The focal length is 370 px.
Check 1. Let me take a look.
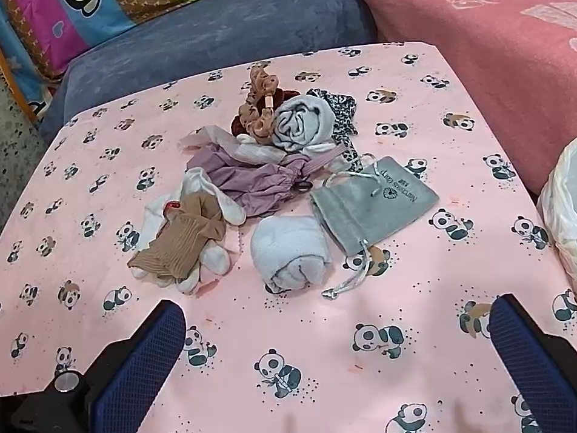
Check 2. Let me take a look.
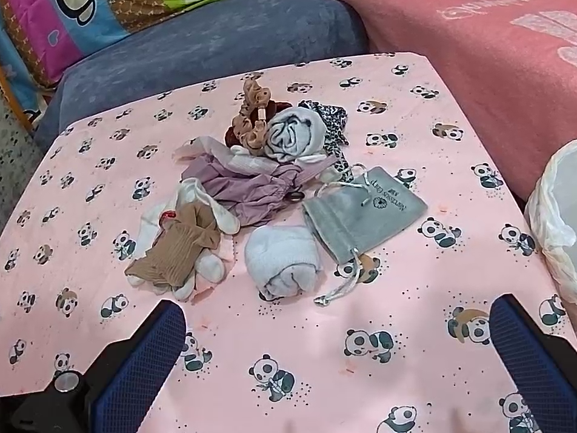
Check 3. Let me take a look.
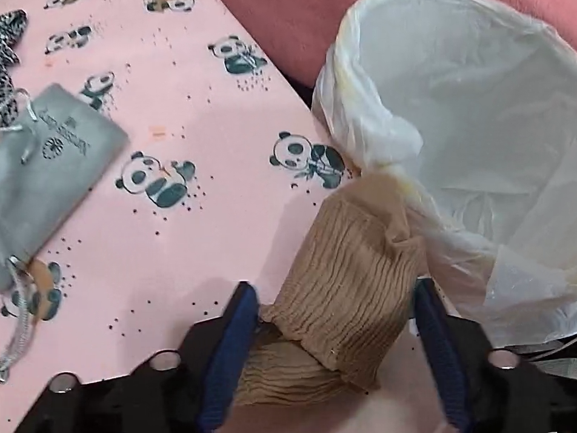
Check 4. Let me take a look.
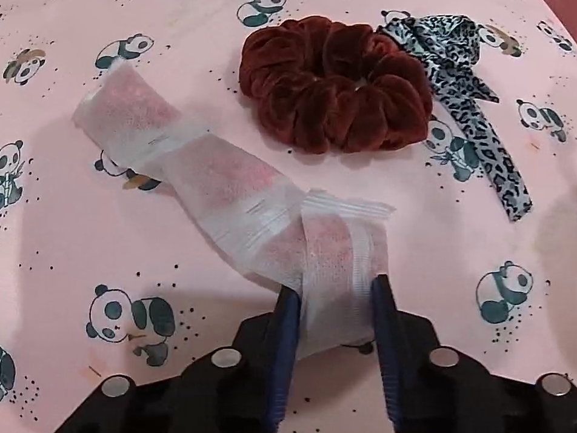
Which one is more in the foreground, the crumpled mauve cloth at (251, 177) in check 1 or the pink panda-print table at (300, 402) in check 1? Closer: the pink panda-print table
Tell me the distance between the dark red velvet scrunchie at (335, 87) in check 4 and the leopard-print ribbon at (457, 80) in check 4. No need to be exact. Close to 72 mm.
